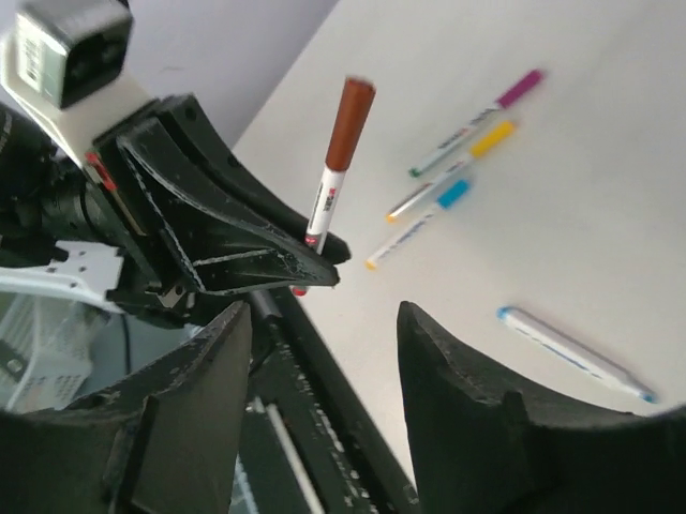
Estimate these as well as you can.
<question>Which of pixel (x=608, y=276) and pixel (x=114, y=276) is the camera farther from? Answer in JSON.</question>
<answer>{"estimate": "pixel (x=114, y=276)"}</answer>
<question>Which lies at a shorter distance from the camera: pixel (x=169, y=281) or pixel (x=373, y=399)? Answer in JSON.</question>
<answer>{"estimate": "pixel (x=169, y=281)"}</answer>
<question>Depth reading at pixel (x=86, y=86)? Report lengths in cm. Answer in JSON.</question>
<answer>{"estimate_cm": 21}</answer>
